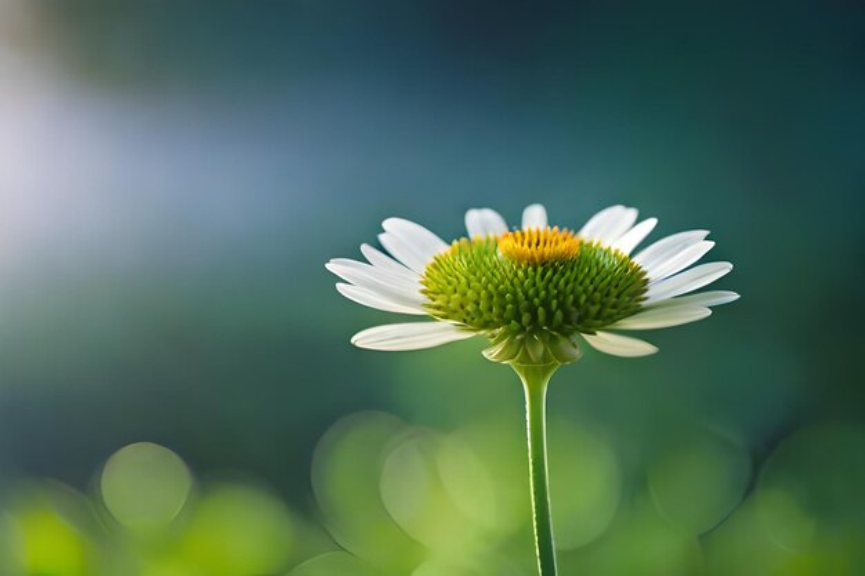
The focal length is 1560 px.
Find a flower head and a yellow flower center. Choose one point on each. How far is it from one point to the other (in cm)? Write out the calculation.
Flower head: pixel (532, 285), depth ≈ 18.3 cm
Yellow flower center: pixel (539, 245), depth ≈ 19.1 cm
Difference in the image plane ≈ 0.5 cm
Depth difference = 19.1 − 18.3 = 0.8 cm
Straight-line distance = √(difference in the image plane² + depth difference²) = √(0.5² + 0.8²) = 0.9 cm
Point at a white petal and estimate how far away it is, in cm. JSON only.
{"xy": [409, 336], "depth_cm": 17.9}
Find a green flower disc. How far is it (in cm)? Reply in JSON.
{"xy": [532, 289], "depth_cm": 18.2}
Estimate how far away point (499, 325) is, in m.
0.180
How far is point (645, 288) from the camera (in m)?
0.183
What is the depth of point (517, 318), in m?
0.181
